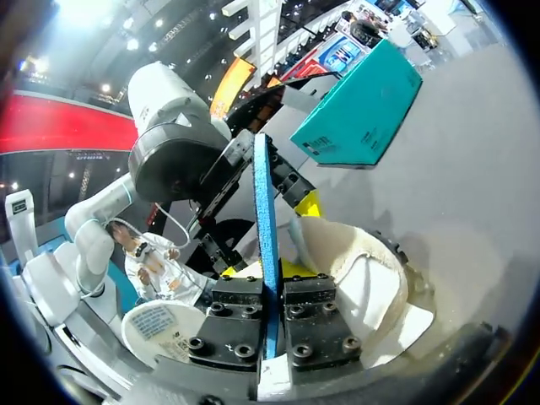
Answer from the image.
Input: whats closer to the camera the point at (245, 78) or the shoe at (363, 279)
Output: the shoe at (363, 279)
Input: Give me the direct distance from the insole at (263, 194) to the point at (376, 274). Measure in inches.
Output: 3 in
Input: i need the depth for the point at (278, 67)
Measure in inches.
Output: 220 in
Input: Quick one: depth of the point at (276, 292)? Measure in inches.
Output: 3 in
Input: The point at (278, 67) to the point at (276, 292), how far? Measure in inches.
Output: 291 in
